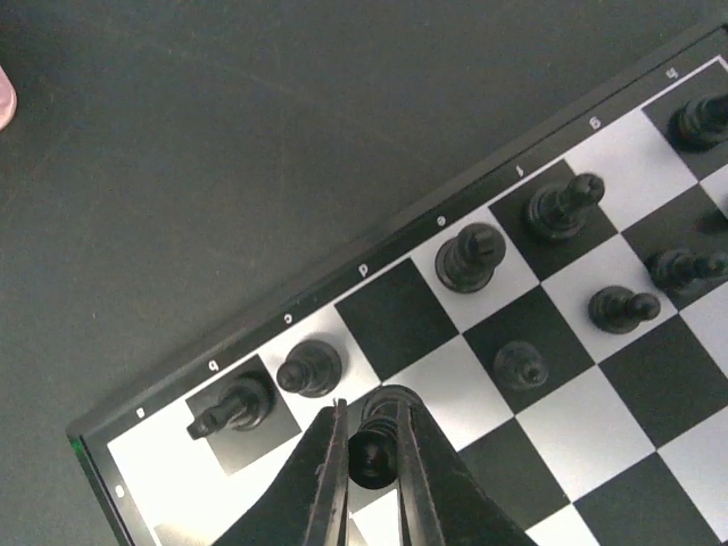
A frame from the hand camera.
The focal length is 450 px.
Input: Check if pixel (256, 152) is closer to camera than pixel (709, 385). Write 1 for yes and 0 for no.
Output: 0
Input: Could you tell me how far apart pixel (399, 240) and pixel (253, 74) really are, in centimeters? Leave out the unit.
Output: 9.8
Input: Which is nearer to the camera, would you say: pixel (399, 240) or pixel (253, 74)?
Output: pixel (399, 240)
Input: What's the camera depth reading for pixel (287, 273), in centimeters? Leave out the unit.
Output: 17.4
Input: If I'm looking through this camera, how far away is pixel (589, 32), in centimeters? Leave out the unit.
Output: 17.3
